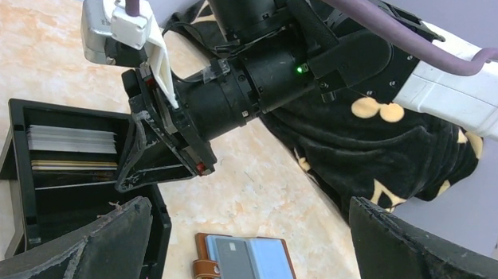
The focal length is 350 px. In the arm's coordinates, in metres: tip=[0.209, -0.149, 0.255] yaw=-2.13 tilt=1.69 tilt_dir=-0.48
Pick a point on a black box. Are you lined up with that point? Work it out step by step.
Black box: pixel (54, 211)
Spot straight below the gripper: below the image
Offset right in the image ~ -0.071 m
Offset up in the image ~ 0.116 m
Image right, in the arm's axes = (cos(yaw), sin(yaw)) = (cos(-2.13), sin(-2.13)) = (-0.531, -0.848)
Image up, in the arm's axes = (-sin(yaw), cos(yaw)) = (0.848, -0.531)
Move = offset right * image right + offset up * image up = -0.071 * (-0.531, -0.848) + 0.116 * (0.848, -0.531) = (0.136, -0.001) m
Goal = tip + move = (0.209, -0.149) + (0.136, -0.001) = (0.345, -0.150) m
Length of the move = sqrt(0.136**2 + (-0.001)**2) = 0.136 m
Lined up (within 0.02 m)? 0.136 >= 0.02, so no
